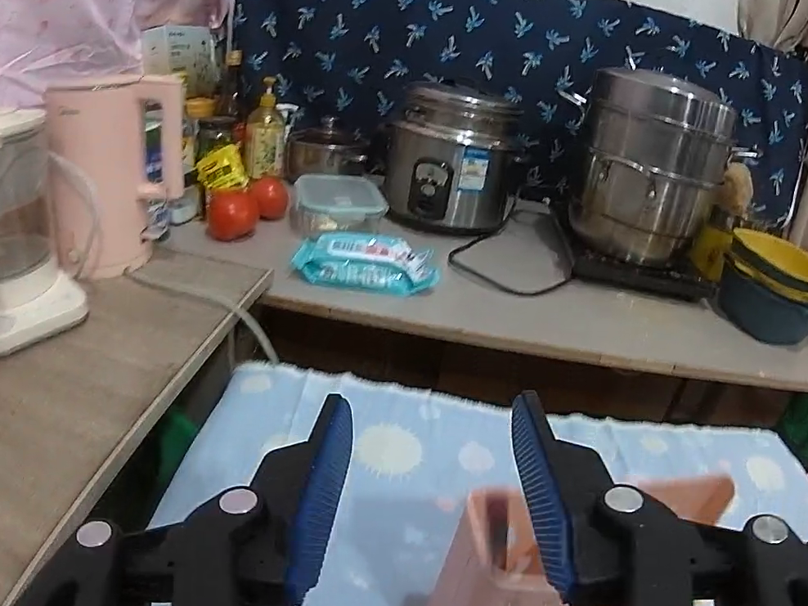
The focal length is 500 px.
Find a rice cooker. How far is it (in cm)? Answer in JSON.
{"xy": [453, 168], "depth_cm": 85.4}
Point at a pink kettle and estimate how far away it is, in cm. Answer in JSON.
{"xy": [109, 176], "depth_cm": 49.7}
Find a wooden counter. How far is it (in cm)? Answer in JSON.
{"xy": [44, 421], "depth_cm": 31.6}
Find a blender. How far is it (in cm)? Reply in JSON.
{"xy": [11, 249], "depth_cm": 40.1}
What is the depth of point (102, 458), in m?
0.306
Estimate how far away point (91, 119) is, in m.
0.457
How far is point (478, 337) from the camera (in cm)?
63.1
